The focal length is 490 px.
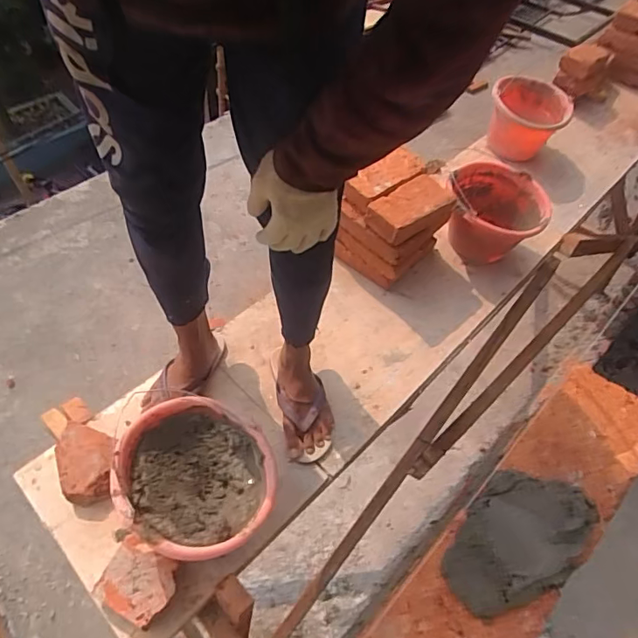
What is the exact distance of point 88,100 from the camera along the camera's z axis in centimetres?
59.2

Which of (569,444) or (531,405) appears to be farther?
(531,405)

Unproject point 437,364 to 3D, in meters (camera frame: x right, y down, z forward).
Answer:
(0.260, 0.099, 1.082)

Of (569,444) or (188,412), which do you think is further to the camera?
(188,412)

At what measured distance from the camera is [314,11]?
46.8cm

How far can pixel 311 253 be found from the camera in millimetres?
716

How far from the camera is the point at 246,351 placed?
1066mm

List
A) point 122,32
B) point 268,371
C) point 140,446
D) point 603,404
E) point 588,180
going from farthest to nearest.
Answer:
point 588,180
point 268,371
point 140,446
point 603,404
point 122,32

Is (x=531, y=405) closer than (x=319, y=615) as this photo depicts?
No

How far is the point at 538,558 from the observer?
41.0 cm

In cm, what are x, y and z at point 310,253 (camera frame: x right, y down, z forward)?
(-1.2, -9.5, 71.6)

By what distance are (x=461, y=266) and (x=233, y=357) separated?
0.618m

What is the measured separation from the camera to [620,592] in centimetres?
188.3

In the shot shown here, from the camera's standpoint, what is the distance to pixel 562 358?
96.52 inches

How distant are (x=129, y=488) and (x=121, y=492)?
0.028 metres

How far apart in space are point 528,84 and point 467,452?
4.992ft

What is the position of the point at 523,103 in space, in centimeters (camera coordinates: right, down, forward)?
(62.2, -65.4, 149.5)

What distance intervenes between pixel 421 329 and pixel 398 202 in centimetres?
29.6

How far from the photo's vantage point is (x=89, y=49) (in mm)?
519

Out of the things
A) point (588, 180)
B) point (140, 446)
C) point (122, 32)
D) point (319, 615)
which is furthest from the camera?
point (319, 615)

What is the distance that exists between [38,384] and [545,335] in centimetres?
219.4

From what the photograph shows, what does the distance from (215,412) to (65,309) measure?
2.090 metres

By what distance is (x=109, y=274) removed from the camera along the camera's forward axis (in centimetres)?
273.0
